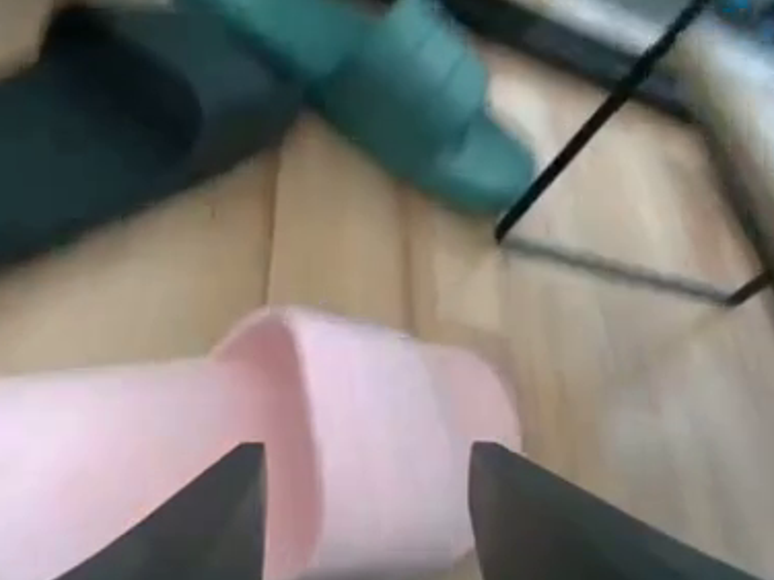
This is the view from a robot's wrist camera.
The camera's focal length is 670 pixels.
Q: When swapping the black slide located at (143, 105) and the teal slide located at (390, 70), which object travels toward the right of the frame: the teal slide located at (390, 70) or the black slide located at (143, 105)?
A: The black slide.
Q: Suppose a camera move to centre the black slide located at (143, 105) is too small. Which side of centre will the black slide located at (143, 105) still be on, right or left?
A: Left.
